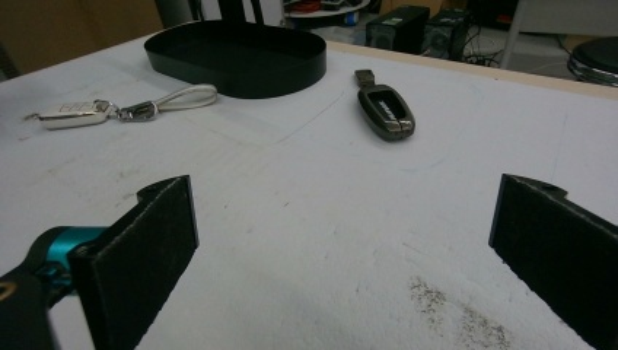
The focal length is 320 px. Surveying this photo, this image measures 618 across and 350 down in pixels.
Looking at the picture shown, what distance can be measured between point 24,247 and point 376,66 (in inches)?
15.27

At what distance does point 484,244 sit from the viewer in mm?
188

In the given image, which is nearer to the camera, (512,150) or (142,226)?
(142,226)

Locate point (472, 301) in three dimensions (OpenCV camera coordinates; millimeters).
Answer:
(85, 66, 163)

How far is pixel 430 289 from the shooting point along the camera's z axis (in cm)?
16.9

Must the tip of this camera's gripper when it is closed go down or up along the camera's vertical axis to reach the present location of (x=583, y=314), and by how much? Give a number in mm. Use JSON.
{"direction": "down", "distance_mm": 22}

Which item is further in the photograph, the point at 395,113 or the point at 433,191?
the point at 395,113

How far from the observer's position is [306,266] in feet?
0.612

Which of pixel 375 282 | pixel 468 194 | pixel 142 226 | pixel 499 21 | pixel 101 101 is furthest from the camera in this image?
pixel 499 21

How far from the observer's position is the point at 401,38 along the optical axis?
1.549 metres

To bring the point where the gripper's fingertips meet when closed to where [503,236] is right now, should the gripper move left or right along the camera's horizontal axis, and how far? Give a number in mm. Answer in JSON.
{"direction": "right", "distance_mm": 44}

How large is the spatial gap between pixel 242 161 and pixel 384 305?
0.163 m

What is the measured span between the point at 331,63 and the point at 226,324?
1.163 ft

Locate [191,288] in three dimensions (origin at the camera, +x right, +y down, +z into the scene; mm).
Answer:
(-67, 65, 181)

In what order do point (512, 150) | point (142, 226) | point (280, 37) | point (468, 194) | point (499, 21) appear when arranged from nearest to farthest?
point (142, 226), point (468, 194), point (512, 150), point (280, 37), point (499, 21)

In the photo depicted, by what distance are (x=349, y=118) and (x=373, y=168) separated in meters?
0.080

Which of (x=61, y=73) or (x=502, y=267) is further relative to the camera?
(x=61, y=73)

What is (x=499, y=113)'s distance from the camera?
0.298m

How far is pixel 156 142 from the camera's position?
305 mm

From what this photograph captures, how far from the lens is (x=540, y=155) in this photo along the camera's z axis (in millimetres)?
247

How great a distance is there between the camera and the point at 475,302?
162 millimetres

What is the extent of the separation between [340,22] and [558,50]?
150.1cm

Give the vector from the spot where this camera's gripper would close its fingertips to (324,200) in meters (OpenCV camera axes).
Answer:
(0.002, 0.012, 0.114)

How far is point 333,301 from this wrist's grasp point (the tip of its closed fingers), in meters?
0.083

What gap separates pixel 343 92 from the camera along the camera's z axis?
0.354 meters

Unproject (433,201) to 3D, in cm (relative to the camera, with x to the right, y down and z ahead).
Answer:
(8.6, 1.9, 21.8)

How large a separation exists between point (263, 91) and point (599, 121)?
318 mm
